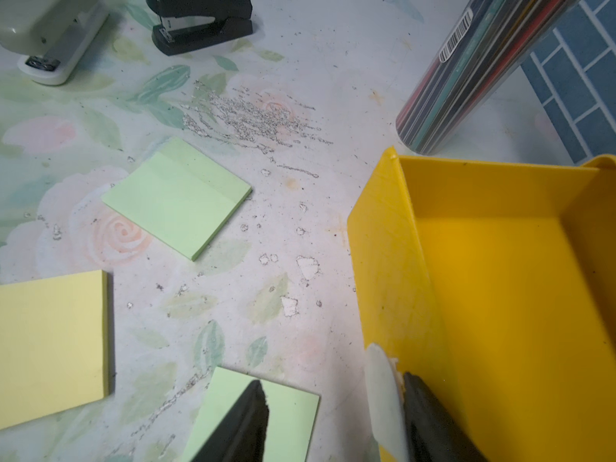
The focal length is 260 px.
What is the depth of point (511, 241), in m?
0.199
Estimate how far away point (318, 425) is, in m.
0.189
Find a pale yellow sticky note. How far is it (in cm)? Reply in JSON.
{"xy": [30, 329], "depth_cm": 16.1}
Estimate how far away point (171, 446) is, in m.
0.163
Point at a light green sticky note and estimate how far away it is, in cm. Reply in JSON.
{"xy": [179, 196], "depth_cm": 21.4}
